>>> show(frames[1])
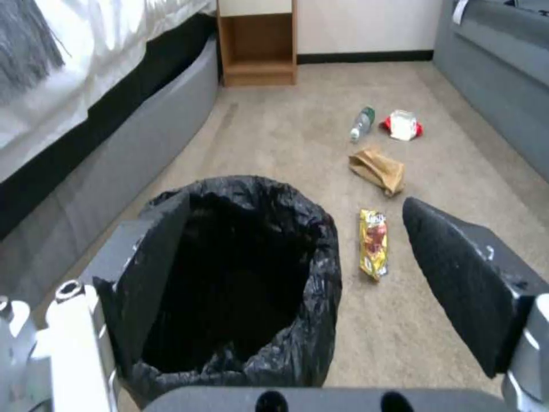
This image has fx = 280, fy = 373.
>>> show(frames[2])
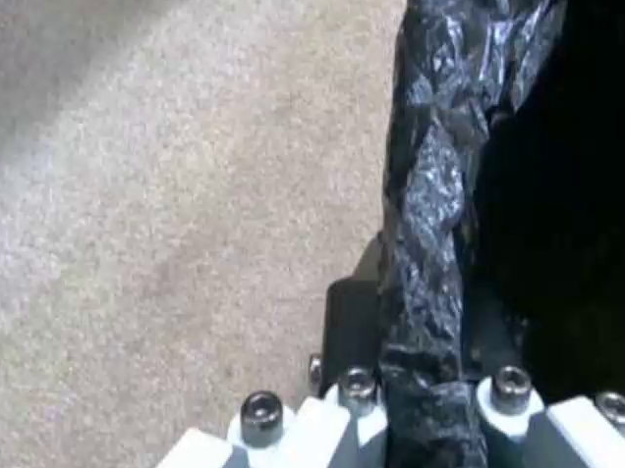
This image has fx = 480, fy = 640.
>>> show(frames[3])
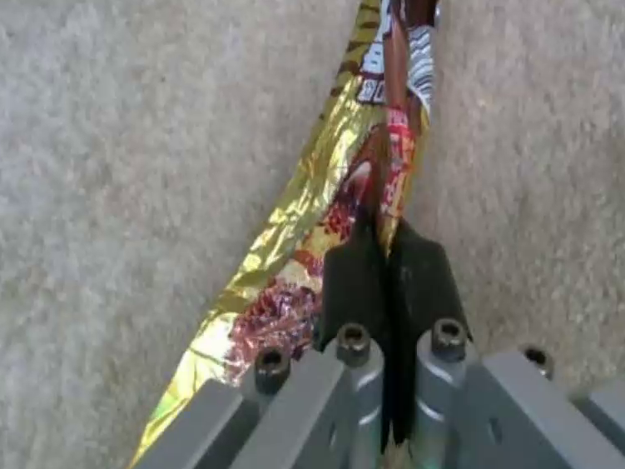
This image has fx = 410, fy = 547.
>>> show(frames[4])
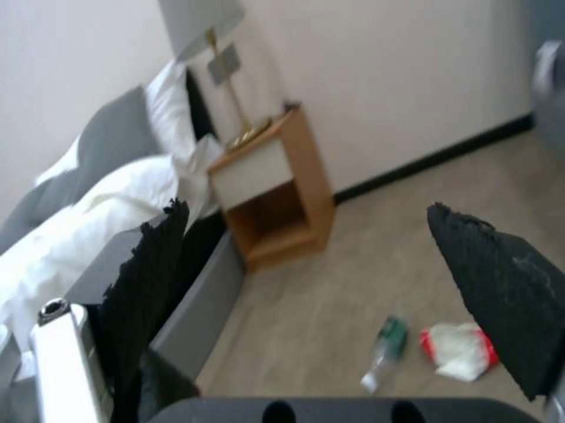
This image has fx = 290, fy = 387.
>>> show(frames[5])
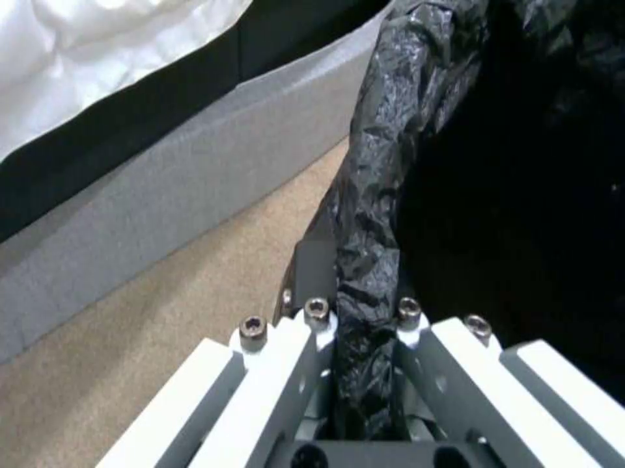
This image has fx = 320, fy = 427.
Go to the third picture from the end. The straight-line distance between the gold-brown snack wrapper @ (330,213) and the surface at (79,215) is 4 inches.
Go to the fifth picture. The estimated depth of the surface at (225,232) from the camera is 23 inches.
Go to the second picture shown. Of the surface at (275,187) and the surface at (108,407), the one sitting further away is the surface at (275,187).
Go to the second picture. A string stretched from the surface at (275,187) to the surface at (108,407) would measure 6 inches.
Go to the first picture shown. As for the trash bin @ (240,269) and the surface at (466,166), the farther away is the surface at (466,166).
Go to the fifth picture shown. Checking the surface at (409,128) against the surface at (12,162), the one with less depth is the surface at (409,128).
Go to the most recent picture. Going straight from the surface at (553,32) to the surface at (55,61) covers 13 inches.
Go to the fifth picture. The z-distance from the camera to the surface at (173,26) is 12 inches.
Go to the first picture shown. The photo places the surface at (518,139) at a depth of 37 inches.
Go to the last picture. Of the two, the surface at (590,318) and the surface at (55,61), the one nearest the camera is the surface at (590,318).
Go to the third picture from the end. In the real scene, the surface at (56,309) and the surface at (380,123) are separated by 5 inches, point to point.
